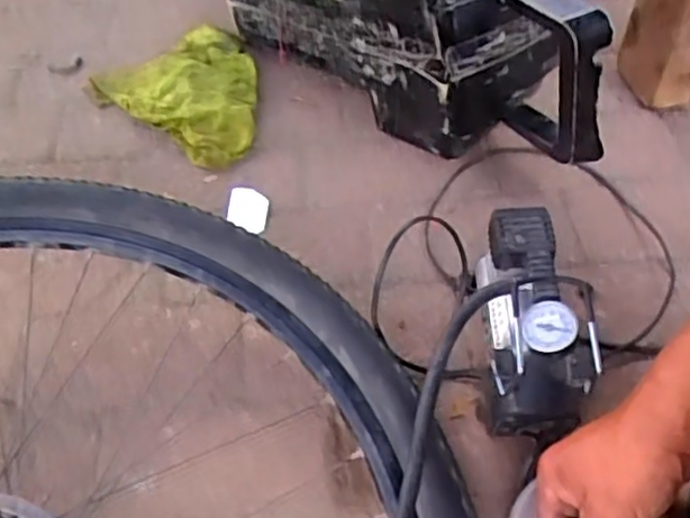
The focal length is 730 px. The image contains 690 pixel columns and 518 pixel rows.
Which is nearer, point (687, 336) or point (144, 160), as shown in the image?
point (687, 336)

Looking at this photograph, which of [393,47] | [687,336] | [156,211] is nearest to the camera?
[687,336]

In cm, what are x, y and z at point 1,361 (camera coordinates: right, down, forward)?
(-31.2, 9.3, 65.6)

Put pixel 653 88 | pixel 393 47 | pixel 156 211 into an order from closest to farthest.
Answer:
1. pixel 156 211
2. pixel 393 47
3. pixel 653 88

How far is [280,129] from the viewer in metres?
0.793

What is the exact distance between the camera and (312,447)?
0.600 metres

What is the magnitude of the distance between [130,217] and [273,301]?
0.456ft

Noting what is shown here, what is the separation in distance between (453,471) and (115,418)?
286 mm

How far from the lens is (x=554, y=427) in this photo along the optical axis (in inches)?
21.98

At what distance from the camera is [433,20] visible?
0.636m

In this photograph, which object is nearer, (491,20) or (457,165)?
(491,20)

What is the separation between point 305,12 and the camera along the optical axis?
0.750m

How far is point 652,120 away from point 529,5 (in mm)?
276

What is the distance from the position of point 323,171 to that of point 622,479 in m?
0.443

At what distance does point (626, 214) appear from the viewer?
720mm

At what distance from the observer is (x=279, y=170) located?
770 mm

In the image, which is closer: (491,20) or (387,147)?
(491,20)

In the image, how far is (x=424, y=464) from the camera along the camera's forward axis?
0.512 m

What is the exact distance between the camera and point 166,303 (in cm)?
68.3

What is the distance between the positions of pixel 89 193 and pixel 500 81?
384mm

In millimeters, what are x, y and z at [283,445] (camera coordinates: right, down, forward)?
(-51, 155, 606)

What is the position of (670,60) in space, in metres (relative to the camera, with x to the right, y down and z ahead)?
(0.328, -0.201, 0.747)

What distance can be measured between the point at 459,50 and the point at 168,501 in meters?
0.452
